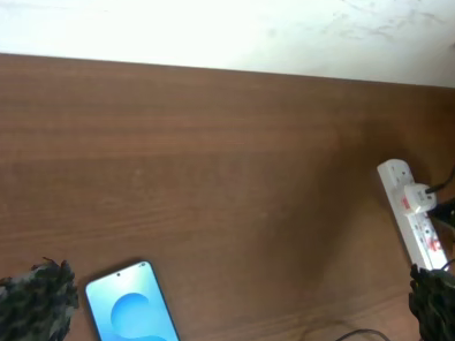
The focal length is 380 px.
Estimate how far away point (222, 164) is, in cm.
54.2
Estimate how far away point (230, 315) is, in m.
0.45
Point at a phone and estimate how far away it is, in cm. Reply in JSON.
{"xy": [138, 336], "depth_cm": 39.3}
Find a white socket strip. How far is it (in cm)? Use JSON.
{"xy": [423, 244], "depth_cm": 62.3}
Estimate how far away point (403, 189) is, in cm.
63.0
